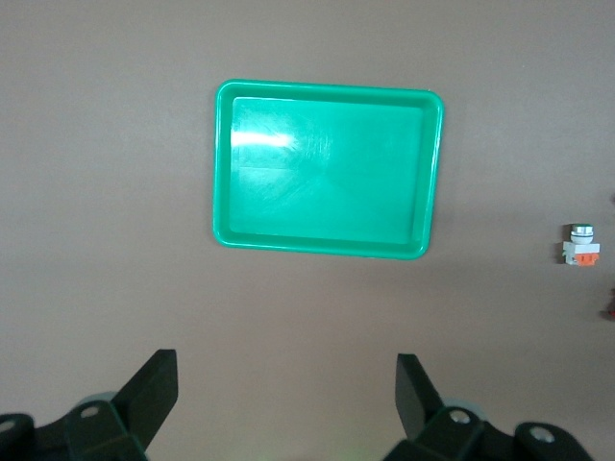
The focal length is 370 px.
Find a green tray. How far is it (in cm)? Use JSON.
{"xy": [325, 168], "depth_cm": 58.5}
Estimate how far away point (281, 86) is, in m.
0.547
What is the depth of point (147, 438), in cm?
12.5
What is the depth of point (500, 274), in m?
0.607
